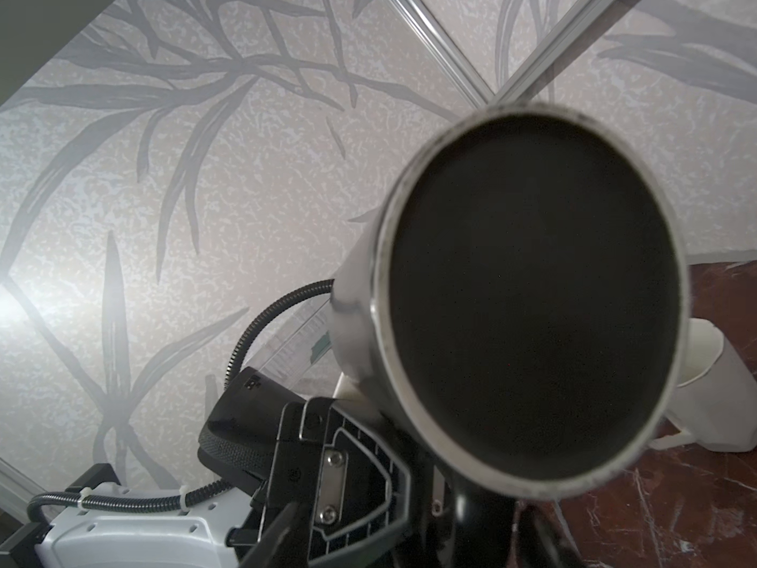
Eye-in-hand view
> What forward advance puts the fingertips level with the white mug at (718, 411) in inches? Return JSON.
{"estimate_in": 7.4}
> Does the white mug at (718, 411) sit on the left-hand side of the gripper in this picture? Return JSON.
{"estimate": false}
